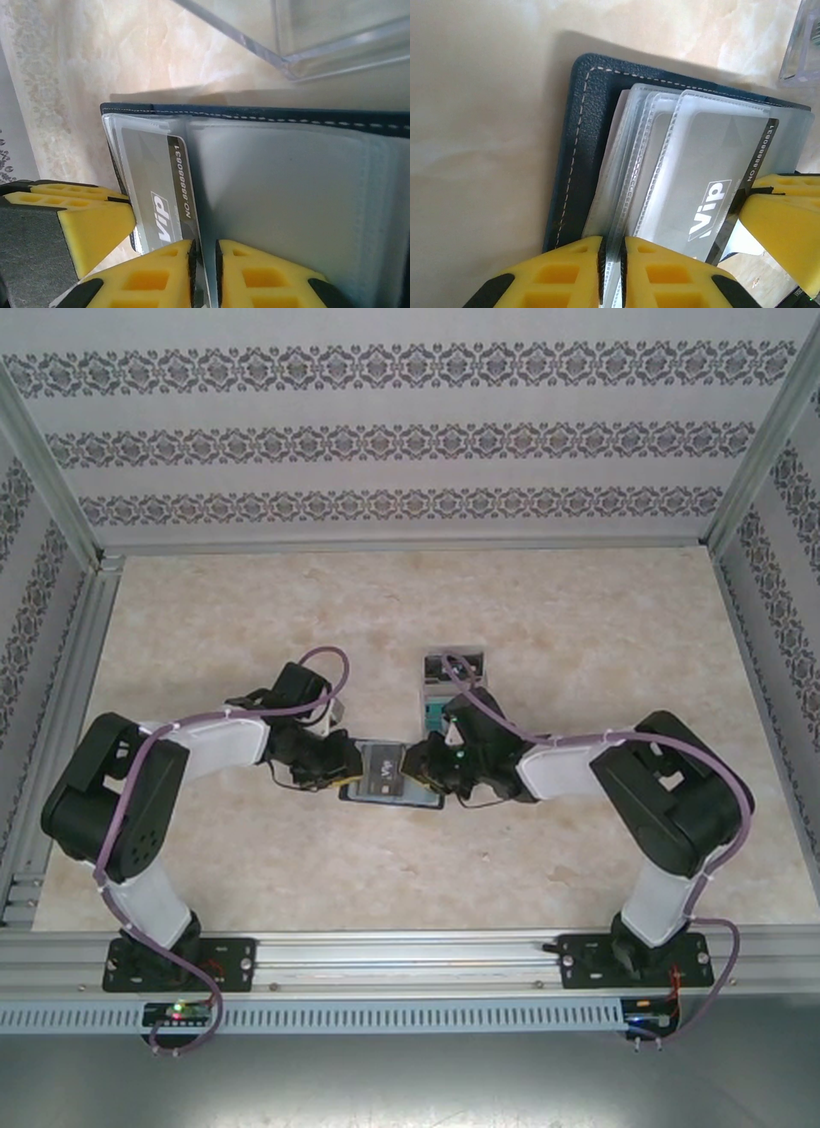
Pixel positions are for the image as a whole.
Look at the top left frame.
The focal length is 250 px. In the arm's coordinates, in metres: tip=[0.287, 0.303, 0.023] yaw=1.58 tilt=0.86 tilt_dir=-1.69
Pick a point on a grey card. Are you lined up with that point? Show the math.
Grey card: at (154, 186)
Where the gripper would land if it went straight down: (215, 246)
Offset right in the image ≈ -0.037 m
Offset up in the image ≈ 0.013 m
Image right, in the arm's axes = (cos(yaw), sin(yaw)) = (cos(1.58), sin(1.58)) = (-0.009, 1.000)
Image up, in the arm's axes = (-sin(yaw), cos(yaw)) = (-1.000, -0.009)
Move = offset right × image right + offset up × image up = -0.037 × (-0.009, 1.000) + 0.013 × (-1.000, -0.009) = (-0.013, -0.037) m
Goal = tip + move = (0.287, 0.303) + (-0.013, -0.037) = (0.274, 0.266) m
Distance to move = √((-0.013)² + (-0.037)²) = 0.039 m
Lined up (within 0.02 m)? 0.039 ≥ 0.02, so no
